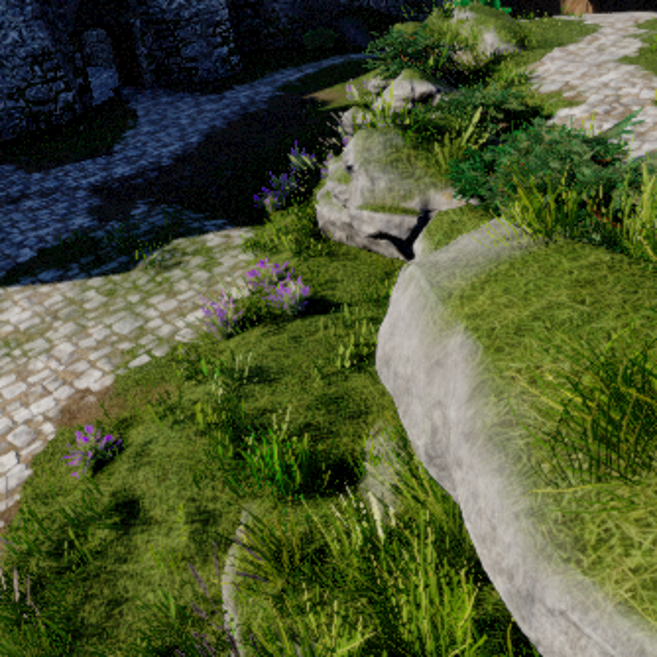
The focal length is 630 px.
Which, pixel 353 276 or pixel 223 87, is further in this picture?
pixel 223 87

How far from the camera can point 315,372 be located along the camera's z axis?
811 centimetres

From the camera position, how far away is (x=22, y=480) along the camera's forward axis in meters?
7.42

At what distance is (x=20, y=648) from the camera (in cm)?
581

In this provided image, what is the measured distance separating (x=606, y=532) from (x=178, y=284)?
915cm

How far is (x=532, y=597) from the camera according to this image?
293cm

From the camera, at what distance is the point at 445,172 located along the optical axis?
30.1 ft

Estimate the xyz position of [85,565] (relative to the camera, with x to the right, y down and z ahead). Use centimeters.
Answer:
(-248, 236, 636)

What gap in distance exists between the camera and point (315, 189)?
47.4 feet

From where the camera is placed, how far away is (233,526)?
640cm

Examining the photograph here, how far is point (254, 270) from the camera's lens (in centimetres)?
1021

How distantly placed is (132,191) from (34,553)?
11092mm

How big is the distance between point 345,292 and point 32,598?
18.5ft

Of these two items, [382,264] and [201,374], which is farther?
[382,264]

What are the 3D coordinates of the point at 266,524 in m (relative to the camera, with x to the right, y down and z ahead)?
(-0.59, 1.71, 5.78)

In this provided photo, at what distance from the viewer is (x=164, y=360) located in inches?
362

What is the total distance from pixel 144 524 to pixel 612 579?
5005 millimetres

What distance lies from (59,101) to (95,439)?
18.4 meters

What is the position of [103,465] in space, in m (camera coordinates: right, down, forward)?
(-2.69, 1.59, 7.36)

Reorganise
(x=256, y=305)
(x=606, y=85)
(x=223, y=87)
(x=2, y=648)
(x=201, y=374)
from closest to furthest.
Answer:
(x=2, y=648)
(x=201, y=374)
(x=256, y=305)
(x=606, y=85)
(x=223, y=87)

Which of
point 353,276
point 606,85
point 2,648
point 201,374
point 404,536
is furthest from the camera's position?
point 606,85

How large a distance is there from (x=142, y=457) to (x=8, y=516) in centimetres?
165

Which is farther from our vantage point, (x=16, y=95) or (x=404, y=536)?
(x=16, y=95)
